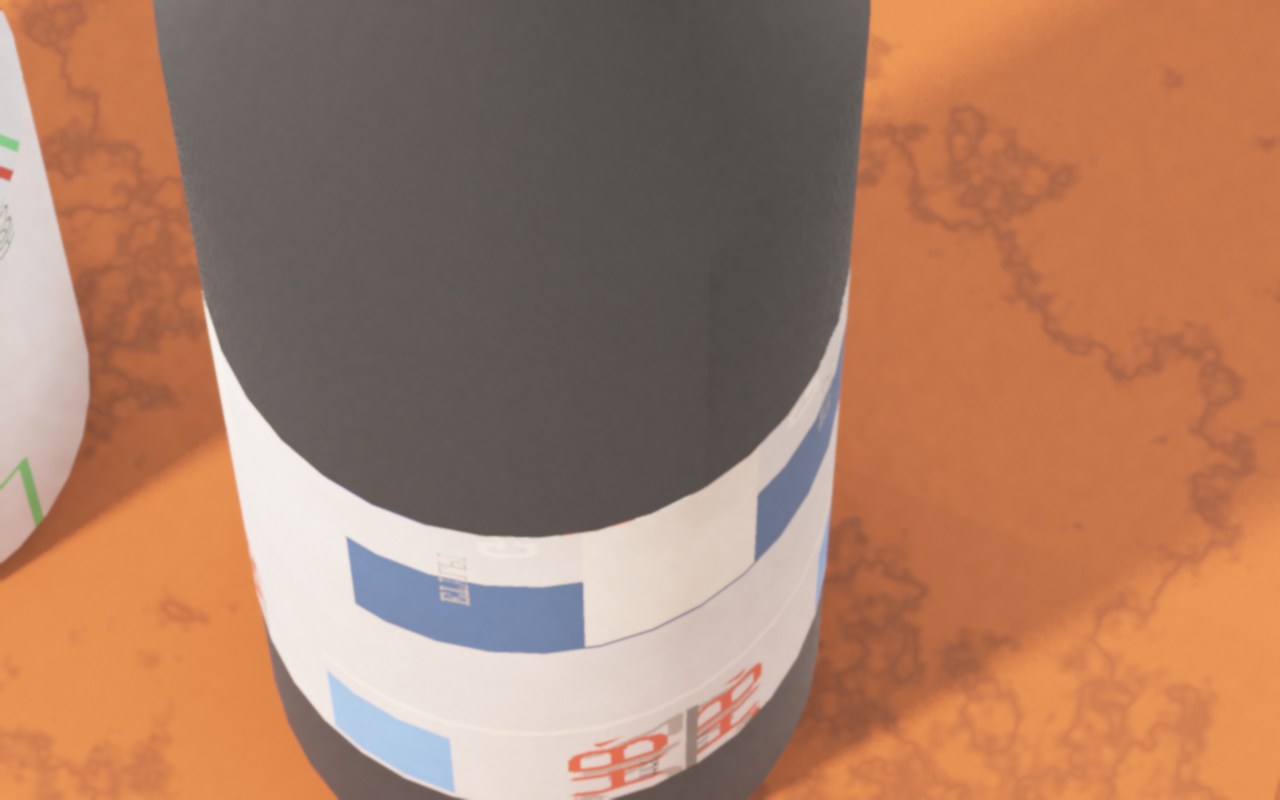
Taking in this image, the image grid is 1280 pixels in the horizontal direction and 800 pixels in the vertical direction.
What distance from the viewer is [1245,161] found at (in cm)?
94.2

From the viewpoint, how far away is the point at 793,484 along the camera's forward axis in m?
0.789

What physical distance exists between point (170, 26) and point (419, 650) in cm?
14.0

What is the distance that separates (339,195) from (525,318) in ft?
0.089

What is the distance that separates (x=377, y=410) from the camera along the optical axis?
28.35 inches

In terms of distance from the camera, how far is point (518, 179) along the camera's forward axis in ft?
2.190

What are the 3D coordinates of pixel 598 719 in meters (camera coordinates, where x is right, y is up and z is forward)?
(-0.006, -0.046, 0.824)

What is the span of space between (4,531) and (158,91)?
0.088m

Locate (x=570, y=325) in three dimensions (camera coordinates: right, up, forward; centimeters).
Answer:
(-0.8, 0.9, 68.6)

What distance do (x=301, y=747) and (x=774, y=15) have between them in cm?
25.9

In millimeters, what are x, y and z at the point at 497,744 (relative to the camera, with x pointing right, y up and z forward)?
(-21, -50, 832)

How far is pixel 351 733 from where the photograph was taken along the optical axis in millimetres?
858

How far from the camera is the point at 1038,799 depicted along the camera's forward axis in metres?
0.901

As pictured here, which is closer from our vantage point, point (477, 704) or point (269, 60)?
point (269, 60)

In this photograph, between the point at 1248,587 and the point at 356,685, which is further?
the point at 1248,587

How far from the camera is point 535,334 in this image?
0.687 meters

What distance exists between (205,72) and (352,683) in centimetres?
17.0

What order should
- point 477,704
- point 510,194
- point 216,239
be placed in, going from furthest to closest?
point 477,704 > point 216,239 > point 510,194

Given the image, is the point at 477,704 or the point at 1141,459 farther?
the point at 1141,459

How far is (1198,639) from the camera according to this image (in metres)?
0.911

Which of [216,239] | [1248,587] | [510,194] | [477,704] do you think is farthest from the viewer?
[1248,587]

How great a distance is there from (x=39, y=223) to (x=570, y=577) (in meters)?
0.125

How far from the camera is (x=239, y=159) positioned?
2.240 ft
